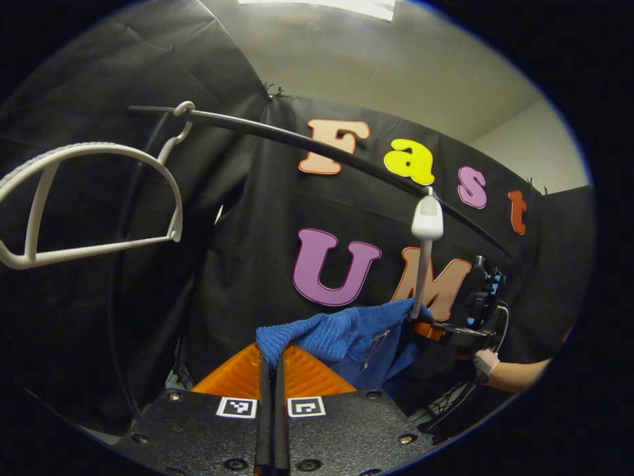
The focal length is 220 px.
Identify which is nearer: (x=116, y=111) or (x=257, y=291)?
(x=116, y=111)

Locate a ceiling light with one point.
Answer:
(317, 1)

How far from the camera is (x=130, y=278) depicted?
42.4cm

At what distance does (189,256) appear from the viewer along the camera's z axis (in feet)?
2.260

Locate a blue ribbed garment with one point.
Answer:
(344, 338)

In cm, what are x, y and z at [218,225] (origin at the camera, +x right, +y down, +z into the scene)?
(-39.4, -6.1, 81.0)

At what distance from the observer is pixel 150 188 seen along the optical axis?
425 mm

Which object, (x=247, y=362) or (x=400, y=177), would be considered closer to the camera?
(x=247, y=362)

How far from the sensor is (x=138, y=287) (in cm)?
46.3

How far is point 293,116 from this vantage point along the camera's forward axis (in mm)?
905

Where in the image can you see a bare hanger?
(70, 200)

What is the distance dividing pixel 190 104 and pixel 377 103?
1.209 metres

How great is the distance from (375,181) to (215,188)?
24.15 inches

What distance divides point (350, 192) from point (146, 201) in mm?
685

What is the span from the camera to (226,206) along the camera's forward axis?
0.823 meters

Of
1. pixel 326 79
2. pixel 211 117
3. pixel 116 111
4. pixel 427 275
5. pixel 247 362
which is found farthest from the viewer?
pixel 326 79

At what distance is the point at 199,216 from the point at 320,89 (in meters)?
1.070

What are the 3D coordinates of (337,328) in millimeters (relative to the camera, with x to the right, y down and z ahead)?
(19, 80, 157)

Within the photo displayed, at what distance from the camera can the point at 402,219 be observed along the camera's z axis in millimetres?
774

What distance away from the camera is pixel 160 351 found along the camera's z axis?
594mm

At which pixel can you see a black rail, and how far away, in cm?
[314, 147], 22.7 cm
